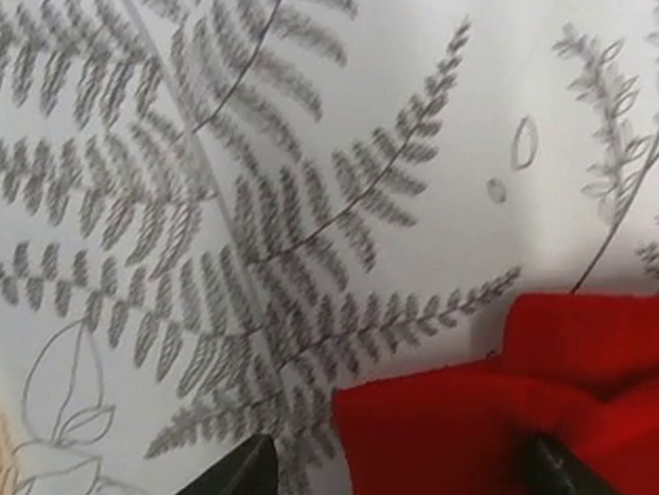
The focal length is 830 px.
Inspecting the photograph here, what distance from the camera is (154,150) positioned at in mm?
148

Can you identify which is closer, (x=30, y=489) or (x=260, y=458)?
(x=260, y=458)

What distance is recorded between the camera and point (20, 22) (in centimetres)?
14.5

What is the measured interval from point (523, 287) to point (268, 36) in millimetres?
62

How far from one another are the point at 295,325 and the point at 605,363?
5.6cm

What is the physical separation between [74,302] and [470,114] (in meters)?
0.078

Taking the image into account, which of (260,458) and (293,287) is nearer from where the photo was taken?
(260,458)

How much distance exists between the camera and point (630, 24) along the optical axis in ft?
0.462

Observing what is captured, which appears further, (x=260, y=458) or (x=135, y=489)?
(x=135, y=489)

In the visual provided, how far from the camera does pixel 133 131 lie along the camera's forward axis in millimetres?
148

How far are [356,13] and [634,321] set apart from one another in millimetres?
69

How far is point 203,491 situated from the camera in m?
0.112

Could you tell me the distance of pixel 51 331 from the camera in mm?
155

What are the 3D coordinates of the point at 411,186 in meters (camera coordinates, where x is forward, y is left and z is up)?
(0.147, -0.015, 0.010)

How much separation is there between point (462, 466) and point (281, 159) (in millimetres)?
63

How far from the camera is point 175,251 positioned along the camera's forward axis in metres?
0.151

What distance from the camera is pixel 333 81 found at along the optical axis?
0.474ft

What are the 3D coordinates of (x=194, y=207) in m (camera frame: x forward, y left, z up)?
(0.150, 0.023, 0.007)

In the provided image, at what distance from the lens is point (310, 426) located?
0.513 feet

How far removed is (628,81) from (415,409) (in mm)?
68

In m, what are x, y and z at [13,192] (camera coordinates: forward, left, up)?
(0.151, 0.054, 0.009)
